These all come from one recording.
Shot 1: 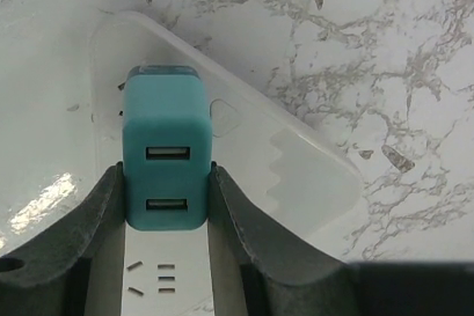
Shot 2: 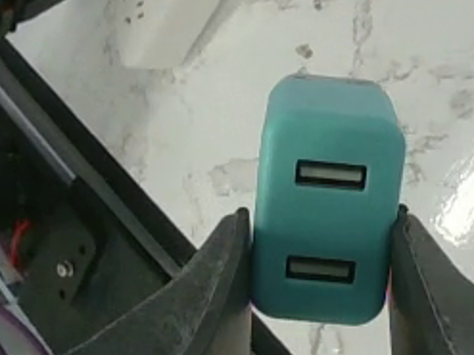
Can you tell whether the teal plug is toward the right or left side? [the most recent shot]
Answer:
Right.
